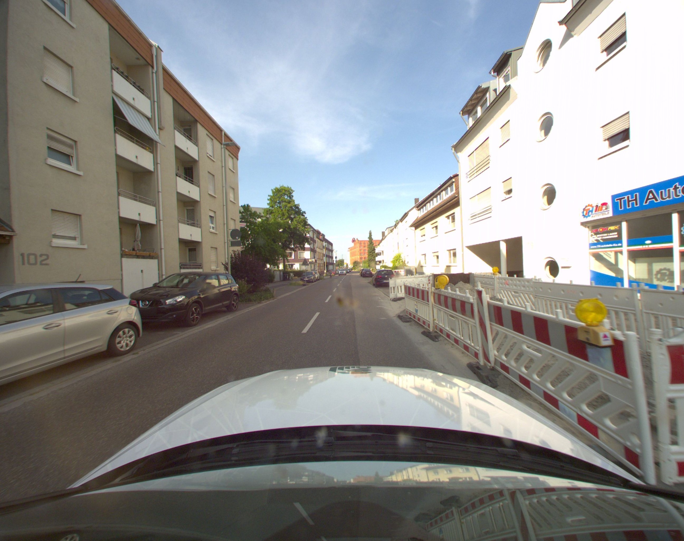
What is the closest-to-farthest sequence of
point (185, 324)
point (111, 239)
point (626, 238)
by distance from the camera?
point (185, 324), point (626, 238), point (111, 239)

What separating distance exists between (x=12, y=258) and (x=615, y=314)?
14.9 m

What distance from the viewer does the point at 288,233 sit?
43700 mm

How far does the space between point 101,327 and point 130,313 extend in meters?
0.67

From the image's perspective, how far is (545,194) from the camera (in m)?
10.5

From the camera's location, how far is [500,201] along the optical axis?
13187 millimetres

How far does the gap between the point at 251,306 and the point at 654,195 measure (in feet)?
44.8

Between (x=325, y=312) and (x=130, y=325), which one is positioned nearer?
(x=130, y=325)

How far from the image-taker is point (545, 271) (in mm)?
10396

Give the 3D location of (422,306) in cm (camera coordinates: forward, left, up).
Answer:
(637, -189, -91)

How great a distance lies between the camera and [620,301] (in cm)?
393

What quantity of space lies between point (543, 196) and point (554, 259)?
2585 millimetres

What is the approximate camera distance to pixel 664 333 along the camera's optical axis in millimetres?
1723

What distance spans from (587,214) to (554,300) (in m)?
5.17

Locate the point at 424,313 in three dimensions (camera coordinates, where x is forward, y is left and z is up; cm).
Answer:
(626, -191, -109)

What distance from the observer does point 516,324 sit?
2.92 m

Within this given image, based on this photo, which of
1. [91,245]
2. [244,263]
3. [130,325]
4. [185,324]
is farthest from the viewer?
[244,263]

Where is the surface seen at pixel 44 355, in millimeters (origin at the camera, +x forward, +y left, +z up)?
(3711, 4386, -1243)

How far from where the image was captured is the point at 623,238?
7.43 m

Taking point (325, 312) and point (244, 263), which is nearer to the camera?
point (325, 312)

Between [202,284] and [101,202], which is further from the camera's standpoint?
[101,202]

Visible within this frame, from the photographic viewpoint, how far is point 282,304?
12265mm

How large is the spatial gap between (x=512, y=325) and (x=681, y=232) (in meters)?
6.98
